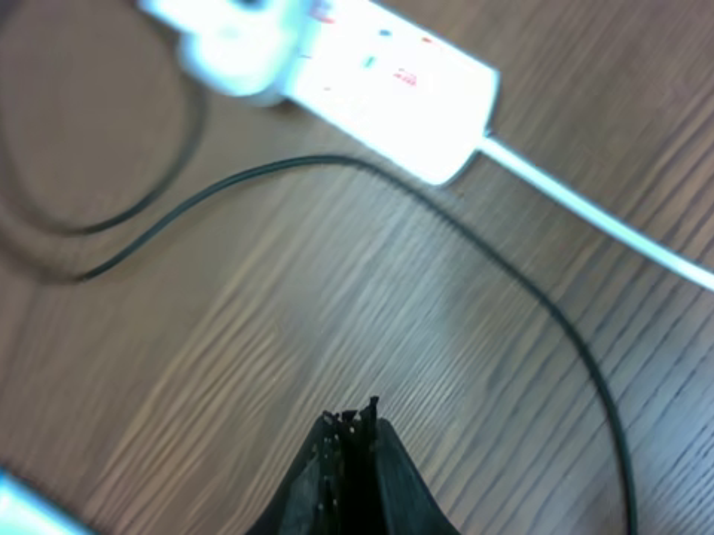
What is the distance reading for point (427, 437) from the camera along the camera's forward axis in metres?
0.288

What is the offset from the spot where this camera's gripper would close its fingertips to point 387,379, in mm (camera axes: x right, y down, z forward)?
(17, 33, 197)

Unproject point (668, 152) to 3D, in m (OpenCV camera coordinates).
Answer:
(0.166, -0.061, 0.252)

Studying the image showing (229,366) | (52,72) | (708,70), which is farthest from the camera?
(52,72)

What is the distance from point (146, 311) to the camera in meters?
0.329

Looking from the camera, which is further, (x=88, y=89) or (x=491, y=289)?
(x=88, y=89)

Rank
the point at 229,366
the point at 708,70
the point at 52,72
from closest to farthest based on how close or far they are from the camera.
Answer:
the point at 708,70
the point at 229,366
the point at 52,72

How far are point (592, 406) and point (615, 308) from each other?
0.056m

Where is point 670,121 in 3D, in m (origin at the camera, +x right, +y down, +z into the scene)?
(0.166, -0.078, 0.251)

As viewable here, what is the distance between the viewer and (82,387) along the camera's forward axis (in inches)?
13.53

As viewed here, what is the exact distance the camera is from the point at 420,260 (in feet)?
0.931

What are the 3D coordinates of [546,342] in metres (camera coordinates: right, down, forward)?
(0.107, 0.042, 0.270)

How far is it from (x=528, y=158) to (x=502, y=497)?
0.642 ft

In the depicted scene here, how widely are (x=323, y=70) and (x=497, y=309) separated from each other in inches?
6.55

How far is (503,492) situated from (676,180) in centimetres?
19.8

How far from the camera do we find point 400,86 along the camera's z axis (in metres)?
0.257

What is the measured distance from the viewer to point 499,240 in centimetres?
27.3

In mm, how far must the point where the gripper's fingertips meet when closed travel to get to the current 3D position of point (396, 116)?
202

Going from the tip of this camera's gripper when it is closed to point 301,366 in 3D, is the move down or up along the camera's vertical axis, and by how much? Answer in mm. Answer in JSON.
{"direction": "down", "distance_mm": 28}

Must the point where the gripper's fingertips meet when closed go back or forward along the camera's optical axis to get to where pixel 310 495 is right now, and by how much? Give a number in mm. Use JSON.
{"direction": "back", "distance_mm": 31}

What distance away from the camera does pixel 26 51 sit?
0.344 meters

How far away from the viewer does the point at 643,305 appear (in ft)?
0.843

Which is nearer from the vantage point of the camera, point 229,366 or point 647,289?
point 647,289

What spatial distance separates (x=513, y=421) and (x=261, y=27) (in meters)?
0.252

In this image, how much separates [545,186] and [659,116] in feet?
0.226

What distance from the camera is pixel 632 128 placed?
0.255 meters

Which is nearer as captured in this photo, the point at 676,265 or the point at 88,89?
the point at 676,265
